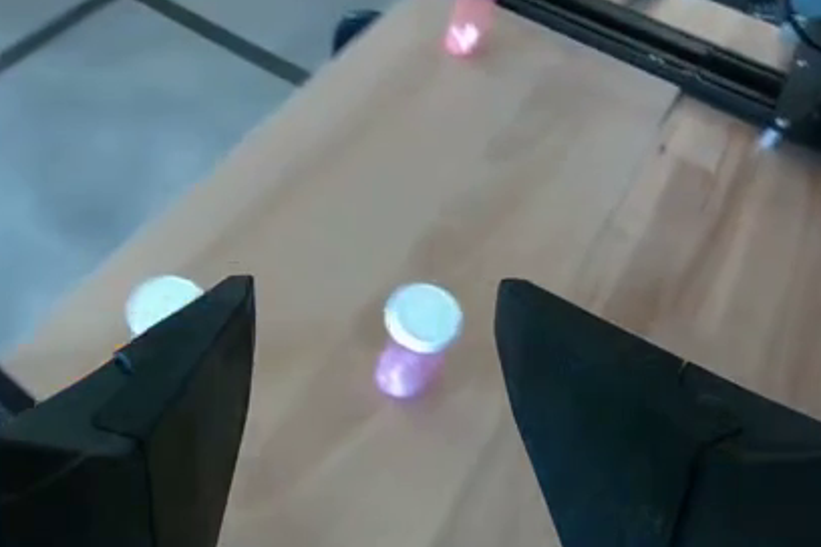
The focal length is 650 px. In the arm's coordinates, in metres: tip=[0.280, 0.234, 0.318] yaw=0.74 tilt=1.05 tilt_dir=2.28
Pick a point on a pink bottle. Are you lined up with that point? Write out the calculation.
Pink bottle: pixel (415, 338)
Spot straight below the gripper: below the picture
Error right in the picture ≈ 0.028 m
Error up in the picture ≈ 0.061 m
Picture right, in the arm's axes = (cos(yaw), sin(yaw)) = (cos(0.74), sin(0.74)) = (0.738, 0.674)
Picture up, in the arm's axes = (-sin(yaw), cos(yaw)) = (-0.674, 0.738)
Move = error right · picture right + error up · picture up = 0.028 · (0.738, 0.674) + 0.061 · (-0.674, 0.738) = (-0.020, 0.064) m
Goal = tip + move = (0.280, 0.234) + (-0.020, 0.064) = (0.260, 0.298) m
Length of the move = √((-0.020)² + 0.064²) = 0.067 m
Lined up (within 0.02 m)? 0.067 ≥ 0.02, so no
